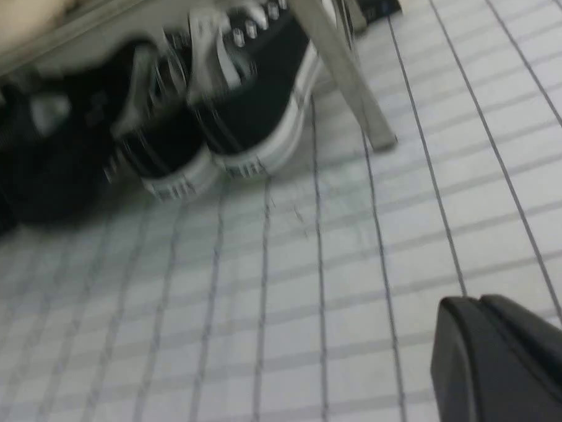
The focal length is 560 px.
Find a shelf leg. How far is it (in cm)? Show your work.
Pixel: (340, 69)
Endpoints: (325, 67), (352, 51)
Apparent size = √((352 - 325)² + (67 - 51)²) = 31 px
Actual size ≈ 2.2 cm
Distance = focal length · actual size / apparent size = 560 · 2.2 / 31 = 39.7 cm
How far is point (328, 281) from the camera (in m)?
0.394
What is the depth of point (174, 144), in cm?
46.6
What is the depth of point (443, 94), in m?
0.456
